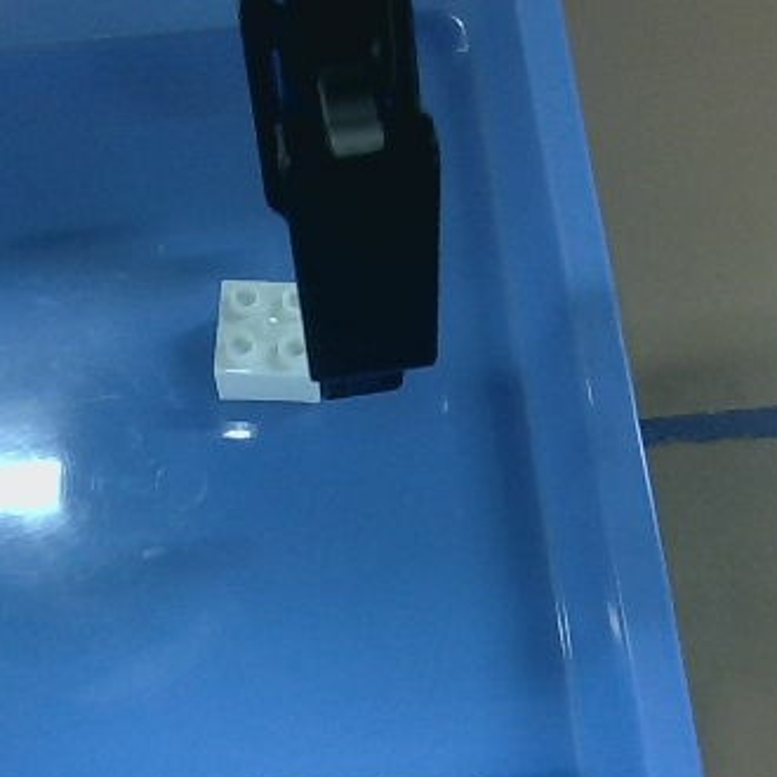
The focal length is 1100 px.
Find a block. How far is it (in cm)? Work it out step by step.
Pixel: (260, 333)
Opposite edges: (267, 283), (267, 399)
Apparent span = 399 - 283 = 116 px
Real span ~ 3.6 cm
Distance from the camera = focal length * real span / apparent span = 1100 * 3.6 / 116 = 34.1 cm
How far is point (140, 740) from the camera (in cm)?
31.6
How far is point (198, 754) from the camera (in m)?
0.314
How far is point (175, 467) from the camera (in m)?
0.342
